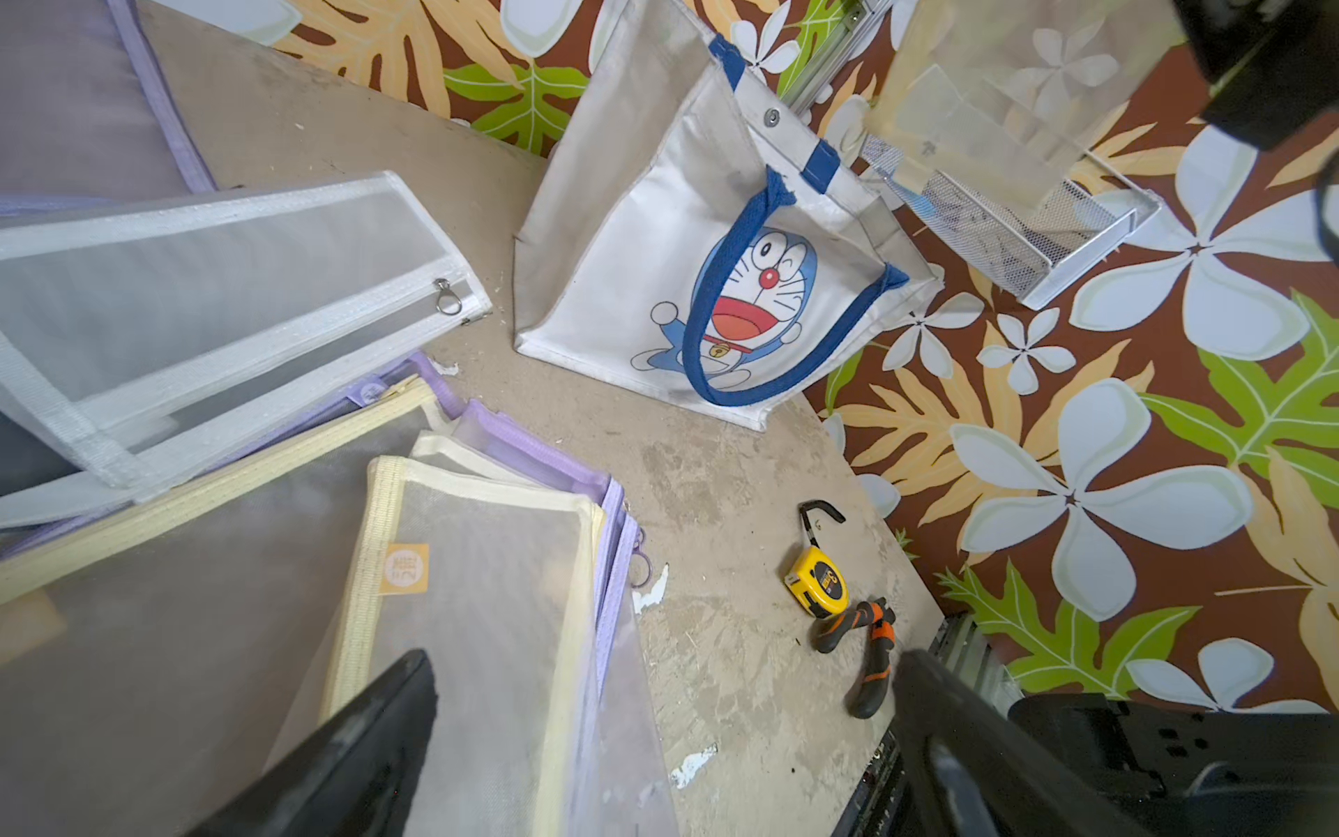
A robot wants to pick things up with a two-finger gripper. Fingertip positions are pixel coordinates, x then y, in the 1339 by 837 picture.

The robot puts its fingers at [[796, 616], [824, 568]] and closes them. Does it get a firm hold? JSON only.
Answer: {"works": true}

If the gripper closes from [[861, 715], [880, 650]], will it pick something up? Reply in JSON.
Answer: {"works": false, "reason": "too_narrow"}

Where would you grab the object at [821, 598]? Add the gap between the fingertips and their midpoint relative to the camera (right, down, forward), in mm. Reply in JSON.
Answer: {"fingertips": [[781, 563], [841, 651]], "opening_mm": 87, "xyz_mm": [132, 165, 430]}

